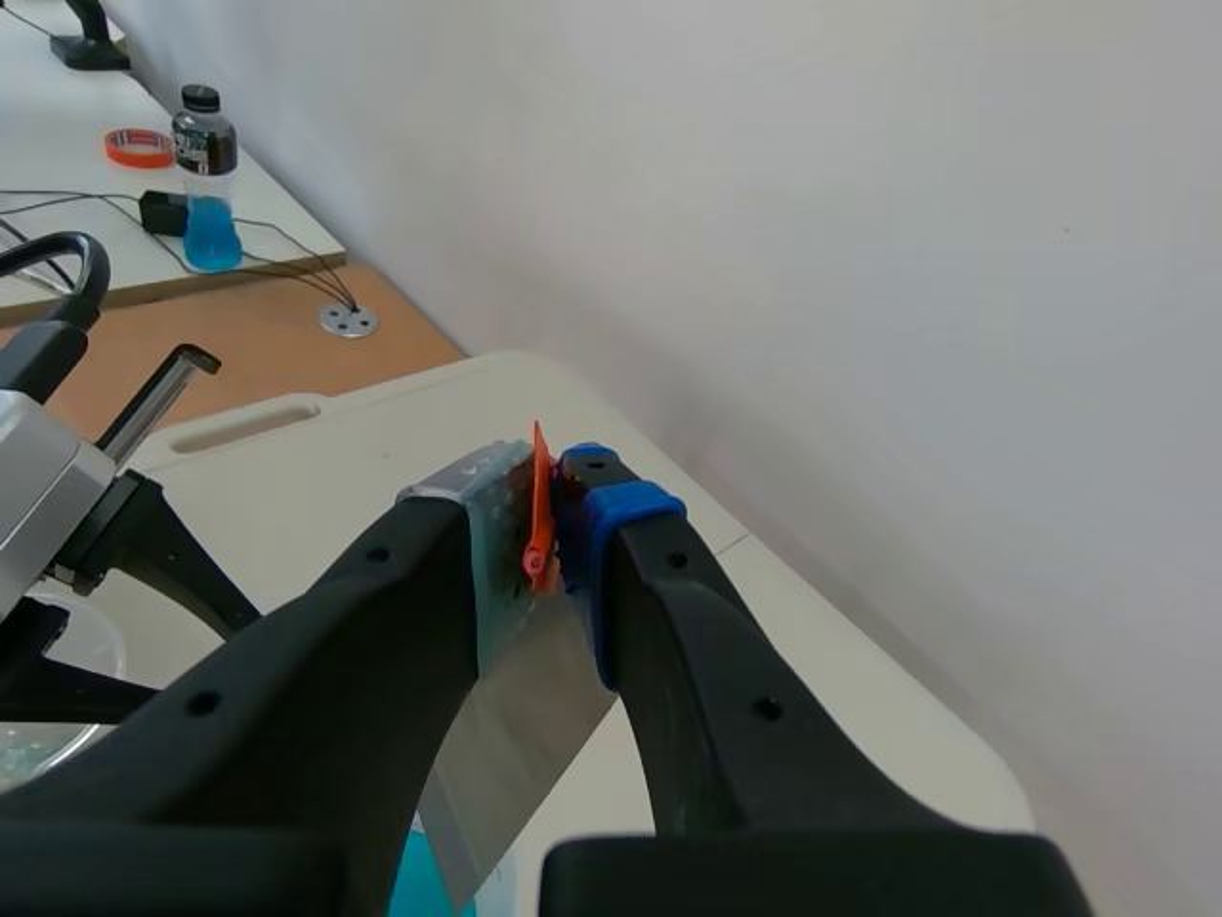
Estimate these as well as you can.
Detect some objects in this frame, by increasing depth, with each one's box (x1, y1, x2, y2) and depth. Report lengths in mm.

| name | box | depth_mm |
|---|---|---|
| cyan plastic object | [554, 443, 685, 692] | 107 |
| cyan plastic object | [399, 441, 535, 676] | 111 |
| plastic bottle | [172, 84, 242, 271] | 859 |
| cyan plastic object | [183, 197, 242, 271] | 959 |
| black power adapter | [139, 191, 187, 237] | 971 |

